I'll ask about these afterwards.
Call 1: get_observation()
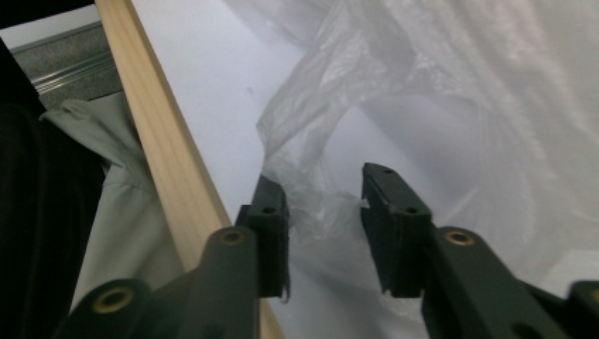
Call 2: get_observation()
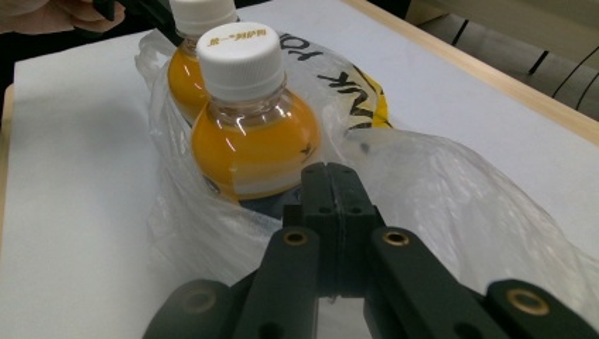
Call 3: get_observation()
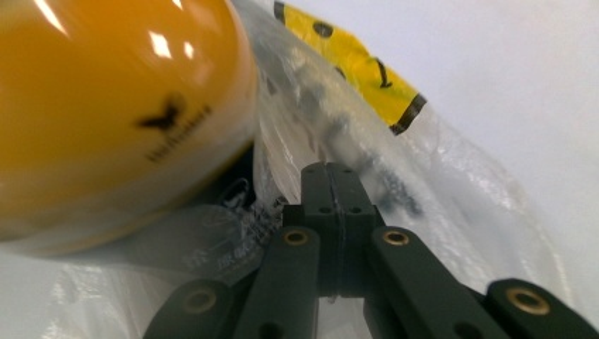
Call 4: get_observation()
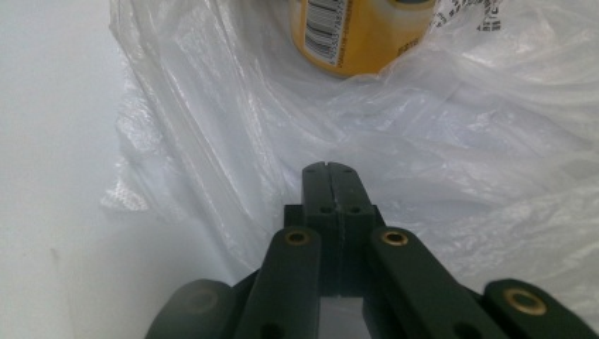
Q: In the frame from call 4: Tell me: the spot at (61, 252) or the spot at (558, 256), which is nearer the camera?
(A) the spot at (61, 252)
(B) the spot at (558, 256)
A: B
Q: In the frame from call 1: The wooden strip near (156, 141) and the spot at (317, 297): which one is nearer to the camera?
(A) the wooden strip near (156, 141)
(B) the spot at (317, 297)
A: B
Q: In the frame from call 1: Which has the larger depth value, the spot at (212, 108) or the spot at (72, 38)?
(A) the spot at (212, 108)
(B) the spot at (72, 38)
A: B
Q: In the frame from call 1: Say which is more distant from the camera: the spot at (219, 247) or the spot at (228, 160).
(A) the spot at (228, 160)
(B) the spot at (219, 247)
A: A
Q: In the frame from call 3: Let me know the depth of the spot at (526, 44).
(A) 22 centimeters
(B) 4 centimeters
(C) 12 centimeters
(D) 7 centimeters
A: A
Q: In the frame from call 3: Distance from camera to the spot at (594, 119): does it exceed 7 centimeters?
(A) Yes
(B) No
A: A
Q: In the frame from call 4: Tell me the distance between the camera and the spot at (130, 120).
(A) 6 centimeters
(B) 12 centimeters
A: B
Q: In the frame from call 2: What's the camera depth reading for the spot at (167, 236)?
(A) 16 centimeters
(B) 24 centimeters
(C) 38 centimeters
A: B
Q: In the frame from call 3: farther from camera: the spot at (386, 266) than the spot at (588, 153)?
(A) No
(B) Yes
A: A
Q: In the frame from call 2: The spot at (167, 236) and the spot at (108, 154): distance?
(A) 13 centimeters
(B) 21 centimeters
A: A
